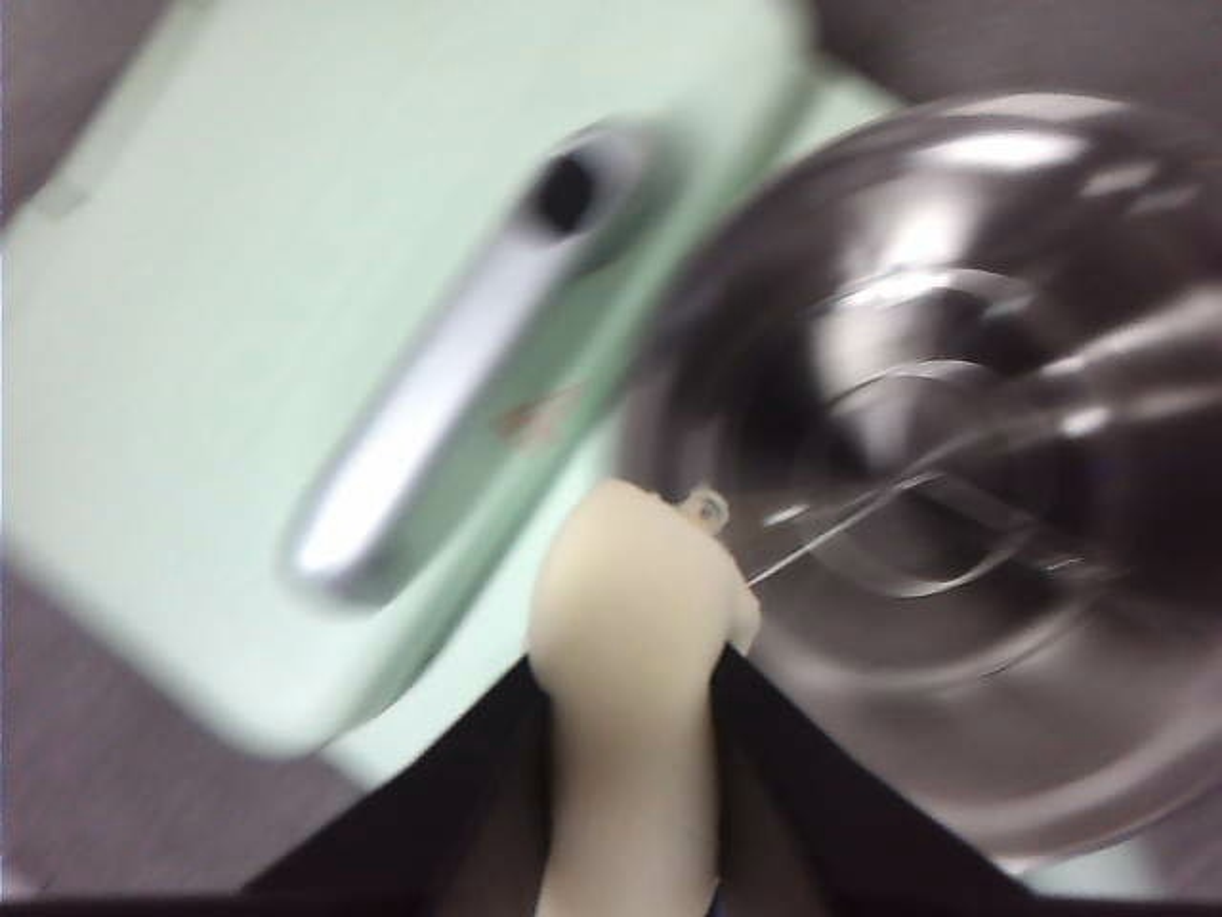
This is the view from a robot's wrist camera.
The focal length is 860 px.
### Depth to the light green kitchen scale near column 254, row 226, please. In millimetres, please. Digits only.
247

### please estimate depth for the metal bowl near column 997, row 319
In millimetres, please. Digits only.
212

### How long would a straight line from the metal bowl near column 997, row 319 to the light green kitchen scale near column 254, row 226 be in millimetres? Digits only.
203

